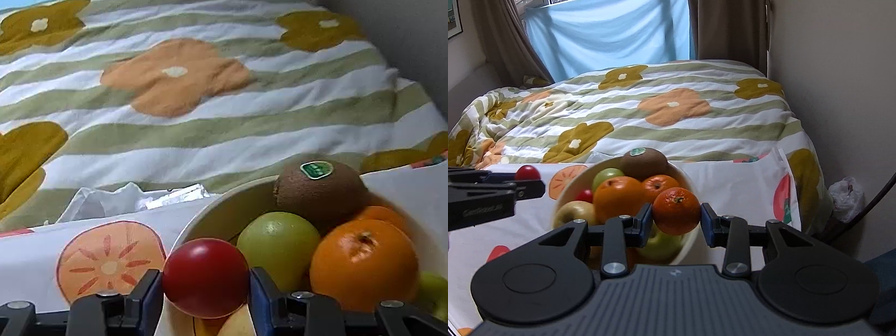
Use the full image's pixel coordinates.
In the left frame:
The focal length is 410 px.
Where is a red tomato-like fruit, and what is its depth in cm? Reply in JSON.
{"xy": [205, 275], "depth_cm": 13.9}
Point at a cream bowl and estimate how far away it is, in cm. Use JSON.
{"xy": [214, 210], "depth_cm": 27.6}
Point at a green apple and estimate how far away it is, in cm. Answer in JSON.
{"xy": [278, 245], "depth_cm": 23.8}
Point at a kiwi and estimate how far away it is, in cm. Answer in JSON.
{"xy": [318, 190], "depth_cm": 25.4}
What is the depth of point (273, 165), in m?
0.605
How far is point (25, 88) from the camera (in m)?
0.770
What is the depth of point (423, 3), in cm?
83.5
